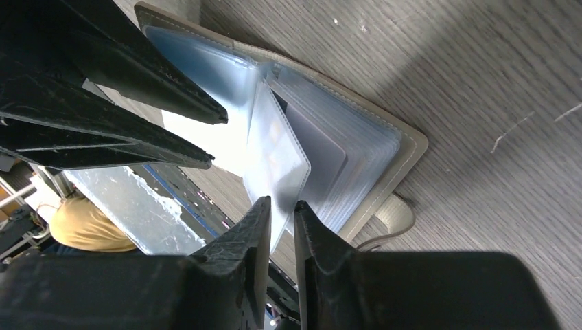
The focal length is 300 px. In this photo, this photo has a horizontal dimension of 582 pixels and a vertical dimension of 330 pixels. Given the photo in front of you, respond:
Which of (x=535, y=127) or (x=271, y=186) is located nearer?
(x=535, y=127)

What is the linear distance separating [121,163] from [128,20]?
66 mm

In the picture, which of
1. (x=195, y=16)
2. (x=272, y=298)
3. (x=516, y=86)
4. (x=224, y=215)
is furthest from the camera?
(x=272, y=298)

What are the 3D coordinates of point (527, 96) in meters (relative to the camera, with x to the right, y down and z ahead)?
(0.078, -0.023, 0.095)

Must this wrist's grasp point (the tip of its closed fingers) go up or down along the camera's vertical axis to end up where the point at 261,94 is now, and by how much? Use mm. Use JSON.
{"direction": "up", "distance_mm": 54}

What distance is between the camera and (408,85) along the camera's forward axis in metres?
0.116

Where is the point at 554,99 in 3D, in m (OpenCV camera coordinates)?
(0.083, -0.022, 0.092)

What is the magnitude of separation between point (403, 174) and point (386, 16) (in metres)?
0.070

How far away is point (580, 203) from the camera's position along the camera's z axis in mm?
106

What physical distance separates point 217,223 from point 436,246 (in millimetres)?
233

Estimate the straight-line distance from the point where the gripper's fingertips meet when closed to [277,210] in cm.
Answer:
0.5

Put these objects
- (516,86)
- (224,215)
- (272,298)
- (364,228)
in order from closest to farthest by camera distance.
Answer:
(516,86) → (364,228) → (224,215) → (272,298)

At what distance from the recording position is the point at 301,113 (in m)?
0.130

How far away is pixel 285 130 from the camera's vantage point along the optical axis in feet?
0.433

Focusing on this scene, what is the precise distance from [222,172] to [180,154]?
0.379ft

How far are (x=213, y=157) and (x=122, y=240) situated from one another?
85.4 cm

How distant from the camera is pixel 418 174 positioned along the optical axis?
0.138 metres

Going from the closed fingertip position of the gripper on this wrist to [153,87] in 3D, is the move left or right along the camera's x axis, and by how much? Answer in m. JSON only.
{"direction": "left", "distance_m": 0.059}

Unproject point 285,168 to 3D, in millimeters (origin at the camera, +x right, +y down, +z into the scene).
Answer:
(-1, 0, 137)

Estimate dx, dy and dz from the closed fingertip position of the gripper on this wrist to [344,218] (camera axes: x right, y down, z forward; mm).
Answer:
(36, 11, 21)

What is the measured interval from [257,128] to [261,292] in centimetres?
8.7

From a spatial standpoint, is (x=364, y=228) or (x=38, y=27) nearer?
(x=38, y=27)

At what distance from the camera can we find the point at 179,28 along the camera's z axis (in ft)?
0.509

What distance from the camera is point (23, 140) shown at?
122 mm

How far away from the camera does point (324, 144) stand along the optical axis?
129 mm

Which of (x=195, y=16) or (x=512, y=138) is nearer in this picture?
(x=512, y=138)

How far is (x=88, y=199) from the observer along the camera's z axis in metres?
0.739
